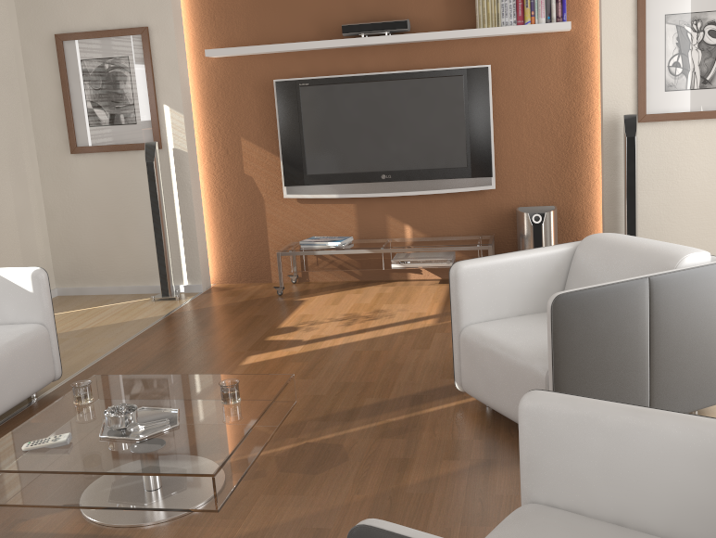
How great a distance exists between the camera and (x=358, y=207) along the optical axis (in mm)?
6232

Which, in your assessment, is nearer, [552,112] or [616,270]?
[616,270]

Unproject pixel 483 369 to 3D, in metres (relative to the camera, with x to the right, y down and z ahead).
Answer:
(0.53, 0.43, 3.49)

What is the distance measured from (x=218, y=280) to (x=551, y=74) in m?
3.01

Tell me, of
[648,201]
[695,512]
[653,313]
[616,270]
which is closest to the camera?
[695,512]

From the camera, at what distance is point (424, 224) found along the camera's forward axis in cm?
616

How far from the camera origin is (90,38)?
607cm

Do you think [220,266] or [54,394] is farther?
[220,266]

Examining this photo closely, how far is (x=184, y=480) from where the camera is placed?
111 inches

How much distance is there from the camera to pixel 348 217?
6.26 meters

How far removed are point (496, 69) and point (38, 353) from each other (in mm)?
3572

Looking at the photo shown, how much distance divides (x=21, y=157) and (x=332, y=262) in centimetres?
245

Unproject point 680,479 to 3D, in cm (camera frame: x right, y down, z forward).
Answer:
(73, 48, 185)

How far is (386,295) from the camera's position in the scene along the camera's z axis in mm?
5837

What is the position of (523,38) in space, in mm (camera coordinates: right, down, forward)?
(1169, -1623, 5722)

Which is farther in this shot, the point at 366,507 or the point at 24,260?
the point at 24,260

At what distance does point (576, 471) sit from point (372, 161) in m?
4.25

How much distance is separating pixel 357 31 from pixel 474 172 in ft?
4.30

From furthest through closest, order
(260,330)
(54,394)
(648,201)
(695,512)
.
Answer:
(648,201) → (260,330) → (54,394) → (695,512)

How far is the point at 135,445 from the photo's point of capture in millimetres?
2829

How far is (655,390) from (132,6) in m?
4.60

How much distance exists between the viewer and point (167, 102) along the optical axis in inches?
240

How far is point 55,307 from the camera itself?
20.4ft
